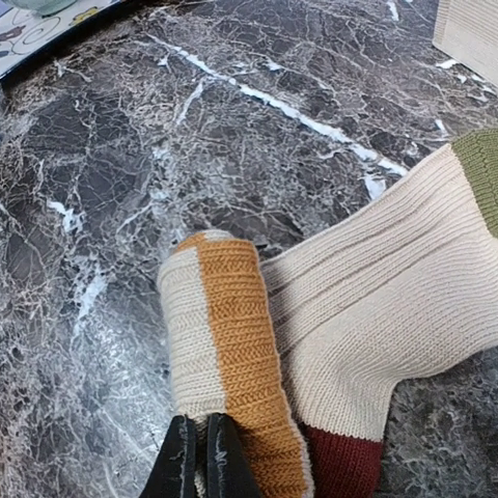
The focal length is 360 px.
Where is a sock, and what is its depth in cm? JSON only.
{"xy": [225, 363], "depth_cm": 8.8}
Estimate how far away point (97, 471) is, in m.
0.108
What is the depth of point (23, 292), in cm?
15.0
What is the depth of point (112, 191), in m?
0.162
